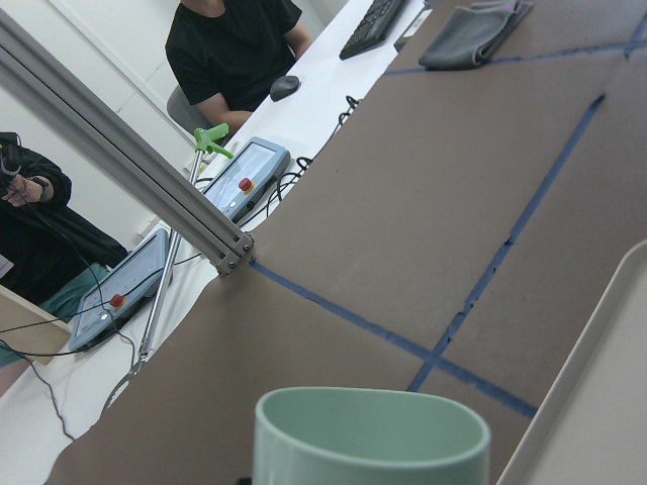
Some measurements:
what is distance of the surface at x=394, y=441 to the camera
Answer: Approx. 17.1 centimeters
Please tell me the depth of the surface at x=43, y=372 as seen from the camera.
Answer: Approx. 115.8 centimeters
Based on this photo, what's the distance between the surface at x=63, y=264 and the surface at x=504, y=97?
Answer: Approx. 136.2 centimeters
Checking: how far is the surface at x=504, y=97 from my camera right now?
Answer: Approx. 58.0 centimeters
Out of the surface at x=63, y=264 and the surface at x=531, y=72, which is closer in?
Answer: The surface at x=531, y=72
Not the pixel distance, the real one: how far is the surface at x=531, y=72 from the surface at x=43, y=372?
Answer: Approx. 122.9 centimeters
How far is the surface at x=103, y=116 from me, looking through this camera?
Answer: Approx. 56.0 centimeters
